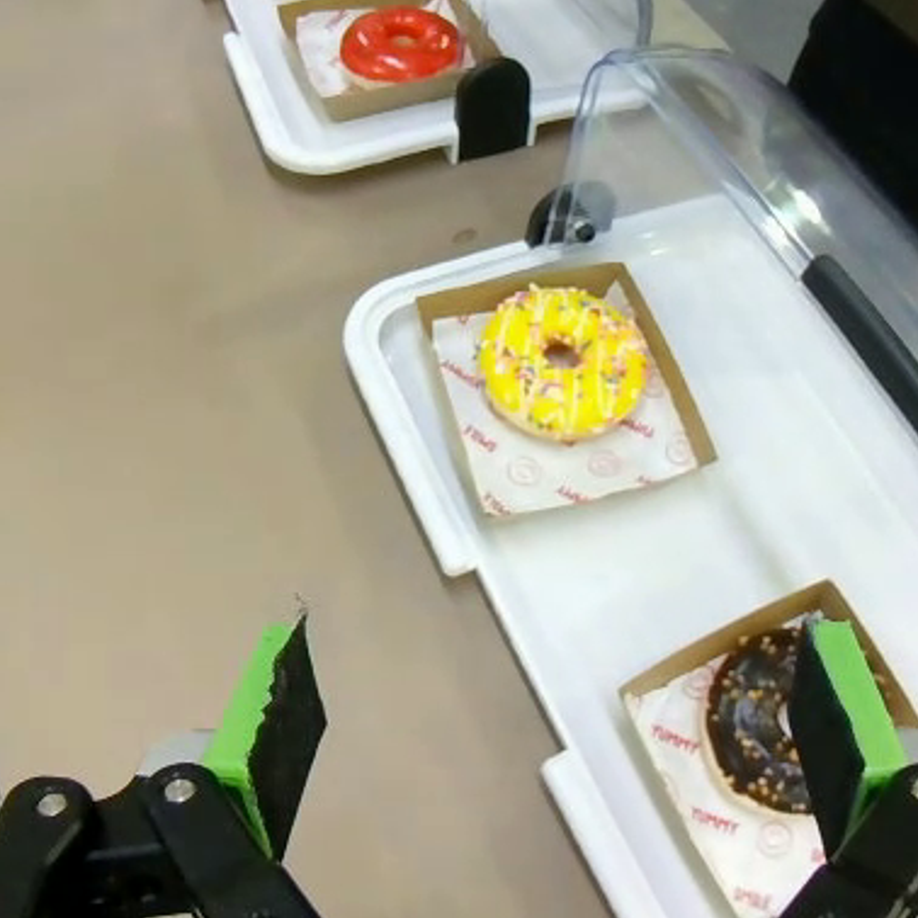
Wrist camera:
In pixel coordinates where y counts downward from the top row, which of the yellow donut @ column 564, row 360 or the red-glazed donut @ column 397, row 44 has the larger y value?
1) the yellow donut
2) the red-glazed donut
1
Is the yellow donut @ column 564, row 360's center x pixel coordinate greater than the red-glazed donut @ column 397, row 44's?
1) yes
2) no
1
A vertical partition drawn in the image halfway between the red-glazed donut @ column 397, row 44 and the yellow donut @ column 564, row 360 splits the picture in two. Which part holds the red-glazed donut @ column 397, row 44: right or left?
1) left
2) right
1
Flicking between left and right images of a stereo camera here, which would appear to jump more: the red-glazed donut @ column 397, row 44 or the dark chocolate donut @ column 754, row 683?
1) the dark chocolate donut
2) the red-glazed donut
1
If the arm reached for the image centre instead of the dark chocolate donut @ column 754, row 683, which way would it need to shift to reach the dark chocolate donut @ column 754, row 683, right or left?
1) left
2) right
2
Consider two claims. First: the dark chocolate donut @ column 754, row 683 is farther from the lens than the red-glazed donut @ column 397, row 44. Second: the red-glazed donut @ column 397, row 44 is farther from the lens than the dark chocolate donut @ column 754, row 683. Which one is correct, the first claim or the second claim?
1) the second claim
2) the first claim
1
